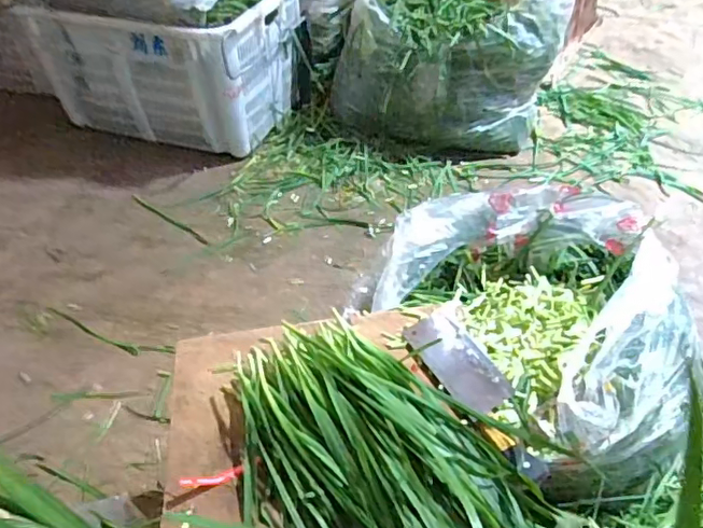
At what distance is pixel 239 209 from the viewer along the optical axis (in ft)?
4.921

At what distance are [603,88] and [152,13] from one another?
128.1 centimetres

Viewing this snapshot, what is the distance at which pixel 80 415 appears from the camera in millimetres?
1066

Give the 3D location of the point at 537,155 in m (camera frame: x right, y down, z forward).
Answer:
(0.488, -0.281, 1.602)

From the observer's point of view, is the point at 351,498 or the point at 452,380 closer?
the point at 351,498

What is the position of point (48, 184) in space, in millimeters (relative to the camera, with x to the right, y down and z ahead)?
(-759, -195, 1592)

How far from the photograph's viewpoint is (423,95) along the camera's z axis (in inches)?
60.22

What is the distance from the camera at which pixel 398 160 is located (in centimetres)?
159.9

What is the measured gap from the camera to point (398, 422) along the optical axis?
0.682 m

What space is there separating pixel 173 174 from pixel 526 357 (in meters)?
1.135

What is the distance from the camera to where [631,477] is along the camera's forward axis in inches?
32.06

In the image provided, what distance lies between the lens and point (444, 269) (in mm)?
1023

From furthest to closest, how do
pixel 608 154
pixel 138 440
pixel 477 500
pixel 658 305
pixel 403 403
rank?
pixel 608 154 → pixel 138 440 → pixel 658 305 → pixel 403 403 → pixel 477 500

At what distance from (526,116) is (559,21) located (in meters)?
0.233

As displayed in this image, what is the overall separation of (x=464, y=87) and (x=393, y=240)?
0.710 m

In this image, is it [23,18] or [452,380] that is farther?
[23,18]

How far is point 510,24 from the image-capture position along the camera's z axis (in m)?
1.449

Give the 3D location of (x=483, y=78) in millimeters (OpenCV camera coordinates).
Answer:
(324, -450, 1512)

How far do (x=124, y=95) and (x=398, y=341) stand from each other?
1204 mm

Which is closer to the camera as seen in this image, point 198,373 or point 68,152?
point 198,373

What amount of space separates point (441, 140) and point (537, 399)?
38.10 inches

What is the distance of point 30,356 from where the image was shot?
1186 millimetres

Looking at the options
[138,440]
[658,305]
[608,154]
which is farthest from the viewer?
[608,154]
